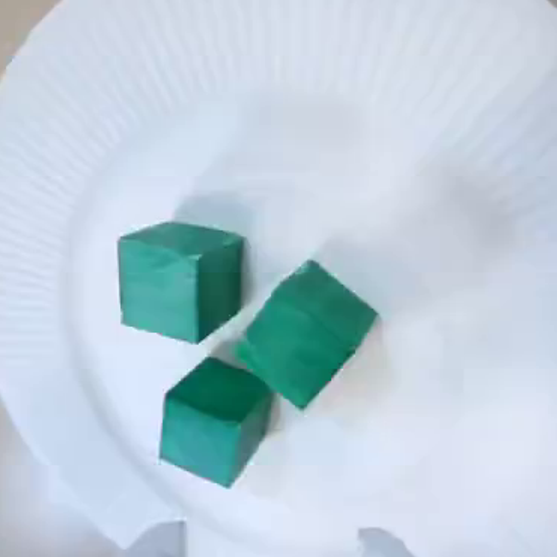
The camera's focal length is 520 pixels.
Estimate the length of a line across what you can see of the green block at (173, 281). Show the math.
Actual size ≈ 3.3 cm
Opposite edges: (119, 279), (239, 284)
Size in pixels = √((239 − 119)² + (284 − 279)²) = 120 px
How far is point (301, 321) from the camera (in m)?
0.123
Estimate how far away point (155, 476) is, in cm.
19.3
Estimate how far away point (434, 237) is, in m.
0.126
